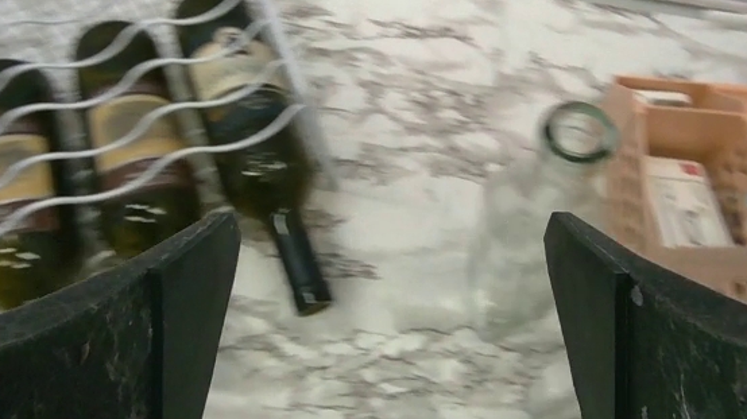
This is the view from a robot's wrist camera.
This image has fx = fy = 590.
Q1. Suppose the picture were reflected as in a mirror. Where would the wine bottle located at <266, 169> sit relative to the gripper, right or left?
A1. Right

Q2. Which direction, as seen by the camera, would carry the brown-labelled bottle located at <151, 212> toward the wine bottle located at <266, 169> rather than away from it: right or left?
A2. Right

